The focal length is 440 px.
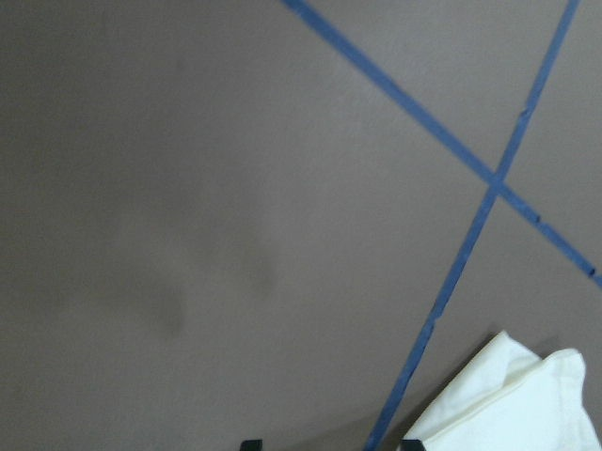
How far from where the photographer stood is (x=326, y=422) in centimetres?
24.2

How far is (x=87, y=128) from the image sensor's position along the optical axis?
0.601 ft

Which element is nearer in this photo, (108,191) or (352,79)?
(108,191)

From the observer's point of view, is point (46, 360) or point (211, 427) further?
point (211, 427)

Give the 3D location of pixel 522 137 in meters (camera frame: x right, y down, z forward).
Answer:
(0.141, -0.058, 0.279)

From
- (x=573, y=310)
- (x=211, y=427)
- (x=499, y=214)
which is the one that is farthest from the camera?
(x=573, y=310)

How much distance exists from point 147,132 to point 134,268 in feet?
0.20

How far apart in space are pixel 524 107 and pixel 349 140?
128 mm

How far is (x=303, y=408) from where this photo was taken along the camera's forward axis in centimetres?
23.5

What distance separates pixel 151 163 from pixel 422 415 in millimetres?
213

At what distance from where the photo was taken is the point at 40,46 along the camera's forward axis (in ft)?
0.57

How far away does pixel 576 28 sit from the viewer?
11.46 inches

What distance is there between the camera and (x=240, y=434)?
22.2 centimetres

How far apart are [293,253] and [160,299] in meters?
0.07

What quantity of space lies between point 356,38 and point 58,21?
0.453 feet

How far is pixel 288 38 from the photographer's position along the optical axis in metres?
0.21

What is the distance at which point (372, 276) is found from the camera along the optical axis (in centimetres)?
24.6

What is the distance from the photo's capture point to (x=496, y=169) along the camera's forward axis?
0.27 metres

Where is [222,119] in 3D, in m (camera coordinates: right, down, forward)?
(-0.037, -0.051, 0.205)

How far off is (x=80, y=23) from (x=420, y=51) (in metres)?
0.17

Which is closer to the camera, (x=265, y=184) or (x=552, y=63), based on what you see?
(x=265, y=184)

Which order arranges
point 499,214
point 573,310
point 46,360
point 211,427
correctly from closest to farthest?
point 46,360
point 211,427
point 499,214
point 573,310

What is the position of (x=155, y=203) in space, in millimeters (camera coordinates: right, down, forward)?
(-65, -11, 196)
